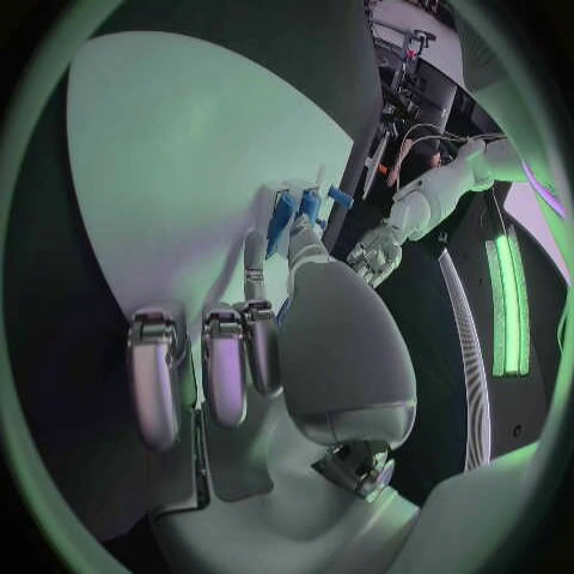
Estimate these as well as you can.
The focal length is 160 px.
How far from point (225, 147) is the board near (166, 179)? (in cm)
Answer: Roughly 3.7 centimetres.
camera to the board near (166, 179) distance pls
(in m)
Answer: Approximately 0.058 metres.
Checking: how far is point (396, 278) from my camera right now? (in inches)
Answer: 60.9 inches.
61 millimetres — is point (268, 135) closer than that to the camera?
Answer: nope
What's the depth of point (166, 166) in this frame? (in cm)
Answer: I'd say 5.5 centimetres.
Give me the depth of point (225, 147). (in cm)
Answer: Approximately 7.7 centimetres.
